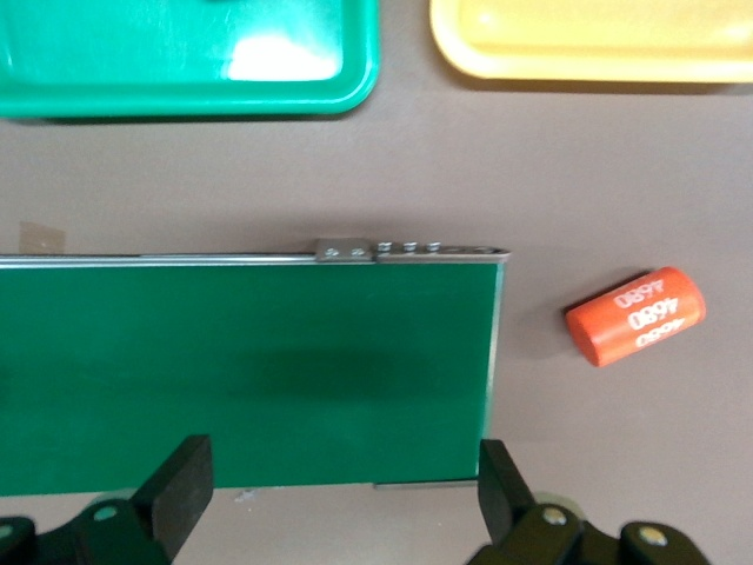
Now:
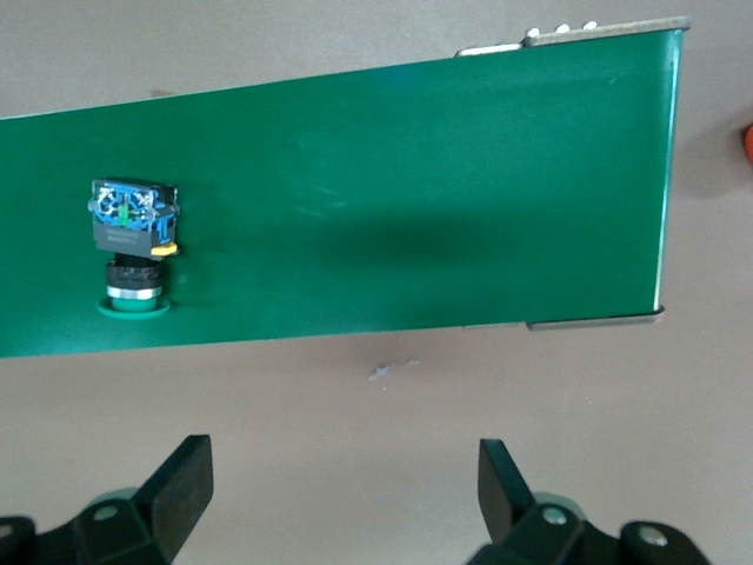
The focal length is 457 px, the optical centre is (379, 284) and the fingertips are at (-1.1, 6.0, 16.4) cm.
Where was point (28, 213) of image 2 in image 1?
out of view
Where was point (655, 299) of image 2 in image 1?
[479, 466]
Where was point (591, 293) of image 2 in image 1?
[425, 461]
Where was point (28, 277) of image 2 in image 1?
out of view
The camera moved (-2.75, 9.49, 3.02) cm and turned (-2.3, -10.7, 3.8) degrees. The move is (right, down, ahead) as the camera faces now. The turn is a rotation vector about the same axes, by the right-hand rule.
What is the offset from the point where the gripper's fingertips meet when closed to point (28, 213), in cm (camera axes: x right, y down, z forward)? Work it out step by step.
Match in image 1: out of view, so can't triangulate
Depth by eye ~ 27.2 cm
Right of the camera ~ -21.2 cm
Down from the camera ~ -4.3 cm
From the fingertips = (right, down, depth) - fingertips = (-21.2, -4.3, 27.2) - (-1.1, 6.0, 16.4) = (-20.1, -10.3, 10.8) cm
Would closing now pinch that exact spot? no
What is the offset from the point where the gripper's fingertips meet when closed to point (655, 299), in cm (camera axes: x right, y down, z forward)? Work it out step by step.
Match in image 1: (479, 466)
Lens distortion: small
Corrected for the turn = (479, 466) rotated by (2.3, 10.7, -3.8) degrees = (583, 446)
Shift in y = 446 - 299 = 147 px
Pixels from centre = 446 - 284 = 162 px
Depth = (focal length * move down - pixels from centre * move ahead) / shift = (457 * 9.49 - 162 * 3.02) / 147 = (4336.93 - 489.24) / 147 = 3847.69 / 147 = 26.2 cm
Right of the camera ~ 16.0 cm
Down from the camera ~ 0.9 cm
From the fingertips = (right, down, depth) - fingertips = (16.0, 0.9, 26.2) - (-1.1, 6.0, 16.4) = (17.1, -5.1, 9.8) cm
Would closing now pinch that exact spot? no
